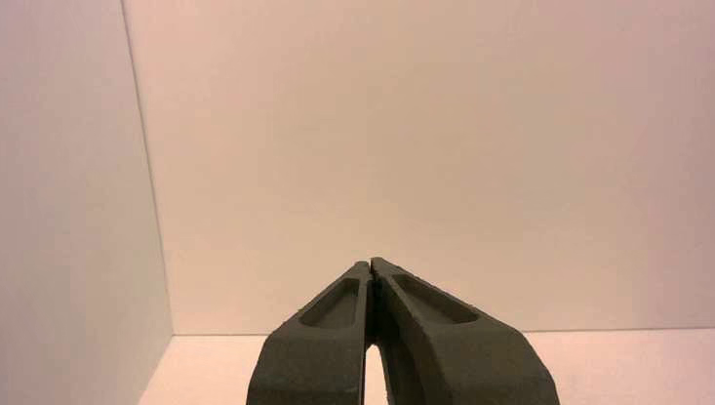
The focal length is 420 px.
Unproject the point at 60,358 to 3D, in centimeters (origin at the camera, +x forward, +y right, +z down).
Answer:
(35.0, -25.5, 13.5)

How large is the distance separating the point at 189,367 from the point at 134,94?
1.086 ft

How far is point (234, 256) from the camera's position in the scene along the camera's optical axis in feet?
1.729

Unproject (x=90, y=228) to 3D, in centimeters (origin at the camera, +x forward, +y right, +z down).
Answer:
(38.5, -25.1, 2.5)

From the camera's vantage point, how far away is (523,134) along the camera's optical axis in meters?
0.485

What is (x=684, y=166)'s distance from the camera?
0.506 meters

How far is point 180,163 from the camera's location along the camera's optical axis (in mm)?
484

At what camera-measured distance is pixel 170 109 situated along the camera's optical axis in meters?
0.463

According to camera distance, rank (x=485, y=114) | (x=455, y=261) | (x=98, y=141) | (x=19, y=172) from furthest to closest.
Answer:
(x=455, y=261) > (x=485, y=114) > (x=98, y=141) > (x=19, y=172)

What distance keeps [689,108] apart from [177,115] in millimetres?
574

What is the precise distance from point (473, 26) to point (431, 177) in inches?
6.57

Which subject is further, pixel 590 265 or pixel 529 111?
pixel 590 265

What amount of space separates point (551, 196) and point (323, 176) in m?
0.274

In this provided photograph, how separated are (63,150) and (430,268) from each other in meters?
0.414

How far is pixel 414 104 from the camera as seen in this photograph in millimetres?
468

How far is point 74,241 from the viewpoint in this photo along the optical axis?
14.31 inches

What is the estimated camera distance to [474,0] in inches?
17.13

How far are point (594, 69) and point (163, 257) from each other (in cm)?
55.0

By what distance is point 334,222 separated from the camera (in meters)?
0.514

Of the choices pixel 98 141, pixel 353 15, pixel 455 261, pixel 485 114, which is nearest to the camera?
pixel 98 141

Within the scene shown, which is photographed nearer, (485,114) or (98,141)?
(98,141)

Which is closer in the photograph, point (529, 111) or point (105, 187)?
point (105, 187)

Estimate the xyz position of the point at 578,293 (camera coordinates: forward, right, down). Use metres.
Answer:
(0.560, 0.289, 0.119)
